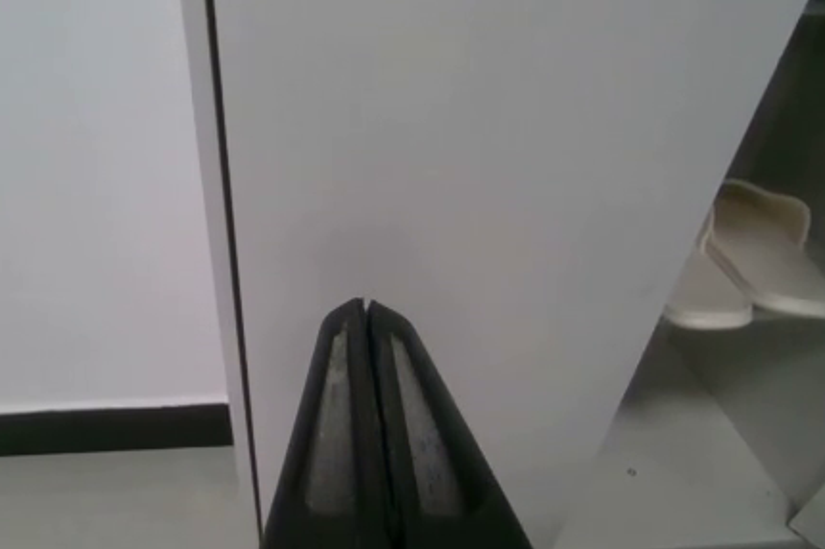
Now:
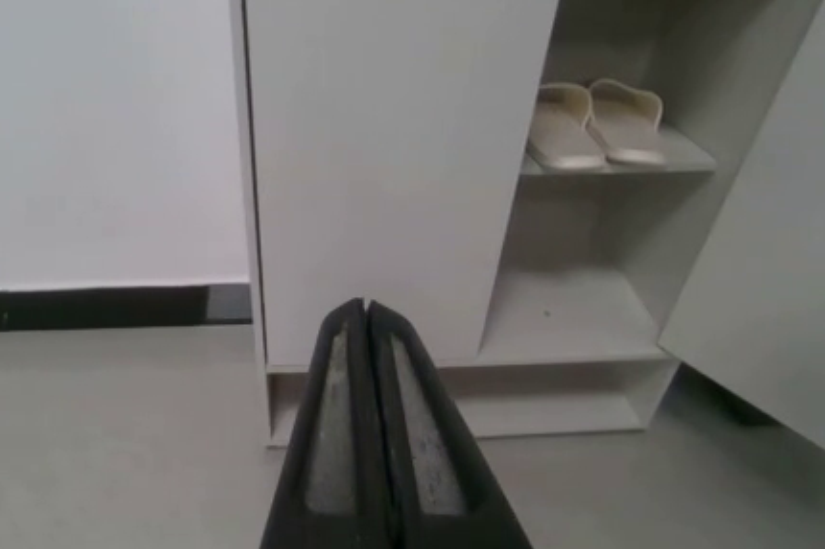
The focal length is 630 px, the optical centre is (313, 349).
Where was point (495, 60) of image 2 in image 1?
[629, 213]
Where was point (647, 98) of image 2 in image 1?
[789, 206]
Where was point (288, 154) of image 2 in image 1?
[287, 353]
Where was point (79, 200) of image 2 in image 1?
[17, 314]
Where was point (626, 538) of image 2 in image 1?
out of view
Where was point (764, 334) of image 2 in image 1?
out of view
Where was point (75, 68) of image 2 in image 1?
out of view
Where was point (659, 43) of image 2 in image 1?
[792, 116]
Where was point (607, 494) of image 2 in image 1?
out of view
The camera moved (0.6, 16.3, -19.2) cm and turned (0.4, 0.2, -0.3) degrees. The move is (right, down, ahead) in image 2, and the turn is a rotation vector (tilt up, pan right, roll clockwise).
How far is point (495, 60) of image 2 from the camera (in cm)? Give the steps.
Match in image 1: (629, 213)
Lens distortion: small
Without the rotation = (629, 213) rotated by (-0.4, -0.2, 0.3) degrees = (626, 219)
Parallax in y = 219 − 60 = 159 px
Pixels from centre = 219 − 349 = -130 px
Depth = (focal length × move down − pixels from centre × move ahead) ÷ parallax = (630 × 16.3 − (-130) × (-19.2)) ÷ 159 = (10269 − 2496) ÷ 159 = 7773 ÷ 159 = 48.9 cm
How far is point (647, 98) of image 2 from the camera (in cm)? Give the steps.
Match in image 1: (789, 206)
Lens distortion: small
Without the rotation = (789, 206) rotated by (-0.4, -0.2, 0.3) degrees = (786, 213)
Parallax in x = 786 − 647 = 139 px
Pixels from centre = 786 − 313 = 473 px
Depth = (focal length × move right − pixels from centre × move ahead) ÷ parallax = (630 × 0.6 − 473 × (-19.2)) ÷ 139 = (378 − (-9081.6)) ÷ 139 = 9459.6 ÷ 139 = 68.1 cm
